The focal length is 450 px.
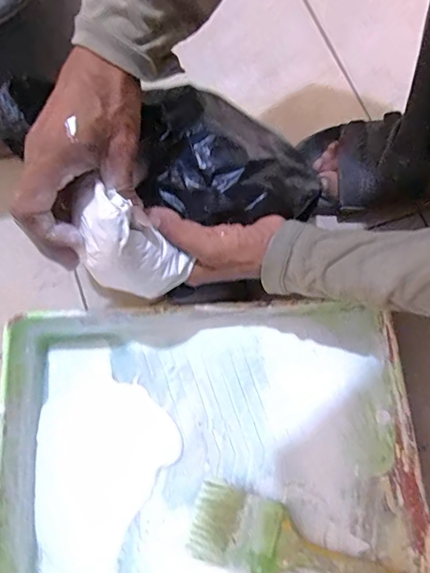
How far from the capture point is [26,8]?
38.5 cm

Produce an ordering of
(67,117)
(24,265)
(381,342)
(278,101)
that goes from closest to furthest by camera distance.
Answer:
(67,117) < (381,342) < (24,265) < (278,101)

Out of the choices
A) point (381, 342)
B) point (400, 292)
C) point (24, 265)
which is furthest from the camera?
point (24, 265)

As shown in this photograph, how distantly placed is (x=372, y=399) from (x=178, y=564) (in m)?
0.233

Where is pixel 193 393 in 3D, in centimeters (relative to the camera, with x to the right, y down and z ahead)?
(-2.0, 10.8, 45.0)

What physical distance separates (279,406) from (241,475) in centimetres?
7.3

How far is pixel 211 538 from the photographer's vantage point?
388 mm

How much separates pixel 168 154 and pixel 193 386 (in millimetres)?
224

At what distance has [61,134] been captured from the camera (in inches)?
11.07

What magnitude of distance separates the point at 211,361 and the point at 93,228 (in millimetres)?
205

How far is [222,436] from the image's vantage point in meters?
0.435

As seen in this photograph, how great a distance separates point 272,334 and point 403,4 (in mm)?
507

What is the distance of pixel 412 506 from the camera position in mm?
390

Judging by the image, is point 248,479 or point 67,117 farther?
point 248,479

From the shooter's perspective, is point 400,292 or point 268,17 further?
point 268,17

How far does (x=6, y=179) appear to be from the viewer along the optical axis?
0.539 metres

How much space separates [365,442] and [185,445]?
6.73 inches

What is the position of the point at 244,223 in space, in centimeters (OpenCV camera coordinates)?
(2.5, -5.2, 37.7)

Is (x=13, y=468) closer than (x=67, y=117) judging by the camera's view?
No

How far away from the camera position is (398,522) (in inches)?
15.49

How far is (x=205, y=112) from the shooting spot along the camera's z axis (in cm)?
37.8

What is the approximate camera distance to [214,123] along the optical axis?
1.211 ft

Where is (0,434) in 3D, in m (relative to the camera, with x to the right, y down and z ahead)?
(-0.177, 0.124, 0.381)
